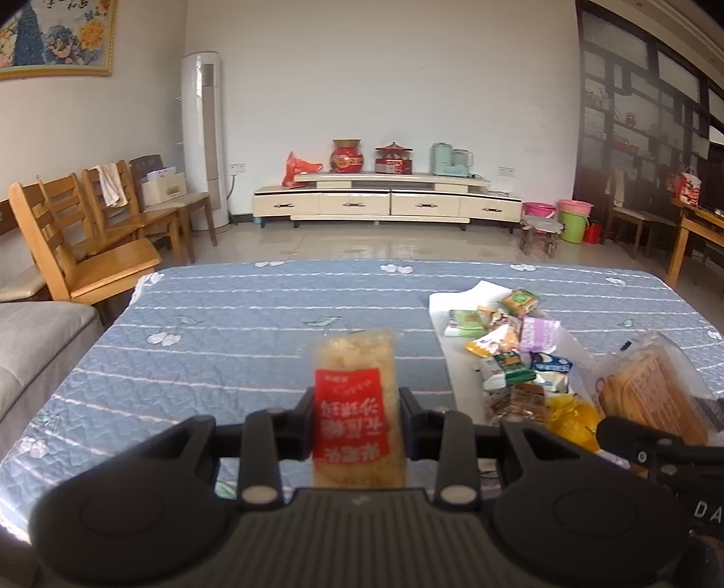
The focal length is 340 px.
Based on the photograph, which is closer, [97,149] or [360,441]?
[360,441]

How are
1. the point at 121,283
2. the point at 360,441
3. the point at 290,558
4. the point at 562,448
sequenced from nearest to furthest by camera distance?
the point at 290,558 → the point at 562,448 → the point at 360,441 → the point at 121,283

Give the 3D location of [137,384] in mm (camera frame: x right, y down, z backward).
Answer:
(-293, 87, -368)

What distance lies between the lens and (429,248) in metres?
2.290

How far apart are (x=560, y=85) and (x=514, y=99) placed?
0.558m

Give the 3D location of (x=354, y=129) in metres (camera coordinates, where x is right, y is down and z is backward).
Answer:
(-0.056, -1.540, -2.461)

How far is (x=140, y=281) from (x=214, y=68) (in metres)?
2.532

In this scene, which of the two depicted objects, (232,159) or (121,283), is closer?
(121,283)

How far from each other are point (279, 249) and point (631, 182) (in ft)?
11.261

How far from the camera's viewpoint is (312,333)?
0.478 m

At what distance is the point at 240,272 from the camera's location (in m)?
0.669

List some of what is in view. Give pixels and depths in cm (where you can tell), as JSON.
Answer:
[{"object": "red label", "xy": [353, 407], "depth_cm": 11.9}, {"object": "blue quilted table cover", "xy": [226, 344], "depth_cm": 45.1}, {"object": "white standing air conditioner", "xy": [204, 136], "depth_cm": 222.3}, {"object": "cake pack", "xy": [652, 389]}, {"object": "white bag", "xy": [457, 299], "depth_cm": 52.2}, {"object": "cream TV cabinet", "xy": [385, 199], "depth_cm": 252.9}]

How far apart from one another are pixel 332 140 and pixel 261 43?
1152 mm

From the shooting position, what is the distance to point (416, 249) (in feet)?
7.441

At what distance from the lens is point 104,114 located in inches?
54.97

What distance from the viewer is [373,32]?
2.046 meters

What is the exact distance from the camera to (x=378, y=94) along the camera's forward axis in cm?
231.3

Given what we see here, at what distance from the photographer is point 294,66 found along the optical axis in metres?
2.193
